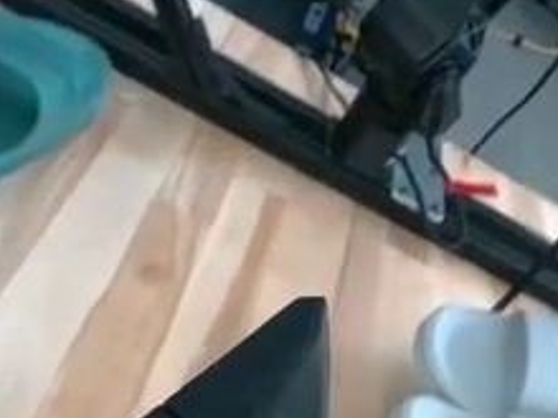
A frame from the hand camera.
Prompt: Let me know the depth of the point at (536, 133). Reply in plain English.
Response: About 337.3 centimetres from the camera.

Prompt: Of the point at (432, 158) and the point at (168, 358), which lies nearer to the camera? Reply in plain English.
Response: I'd say the point at (168, 358).

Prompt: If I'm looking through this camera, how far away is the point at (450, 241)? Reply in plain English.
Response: Depth: 68.5 centimetres.

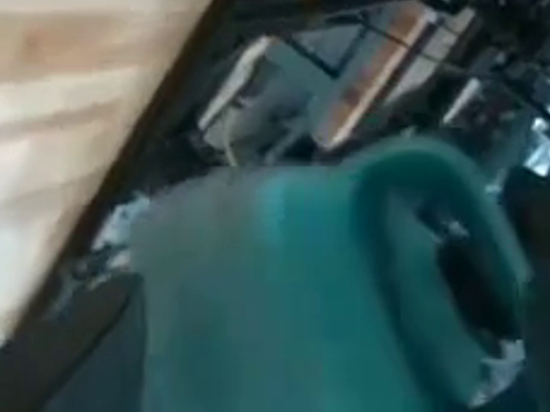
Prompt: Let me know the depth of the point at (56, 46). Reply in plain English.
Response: About 40.7 centimetres from the camera.

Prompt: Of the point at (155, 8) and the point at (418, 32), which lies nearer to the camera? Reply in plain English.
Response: I'd say the point at (155, 8).

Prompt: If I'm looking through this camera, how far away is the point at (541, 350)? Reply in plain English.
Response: Depth: 10.9 centimetres.

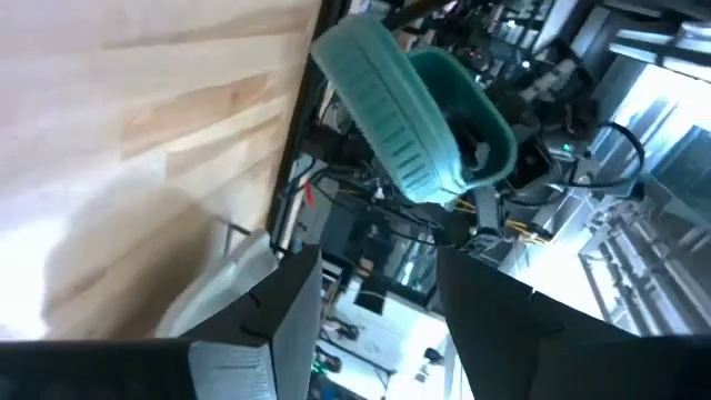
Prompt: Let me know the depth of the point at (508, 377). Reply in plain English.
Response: About 7.2 centimetres from the camera.

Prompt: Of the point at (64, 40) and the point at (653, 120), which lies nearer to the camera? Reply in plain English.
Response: I'd say the point at (64, 40).

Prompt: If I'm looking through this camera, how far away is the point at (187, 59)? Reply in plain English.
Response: Depth: 30.0 centimetres.

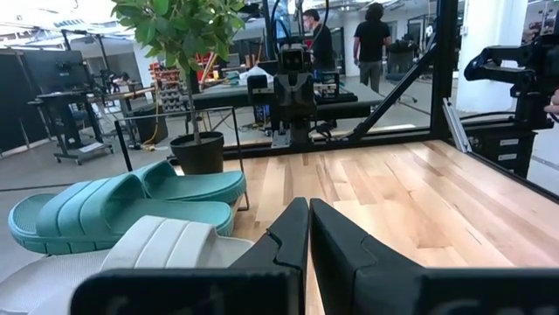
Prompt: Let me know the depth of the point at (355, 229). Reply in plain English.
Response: About 7.6 centimetres from the camera.

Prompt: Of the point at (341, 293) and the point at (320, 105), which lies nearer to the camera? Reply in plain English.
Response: I'd say the point at (341, 293).

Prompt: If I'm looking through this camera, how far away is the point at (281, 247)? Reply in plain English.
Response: Depth: 6.6 centimetres.

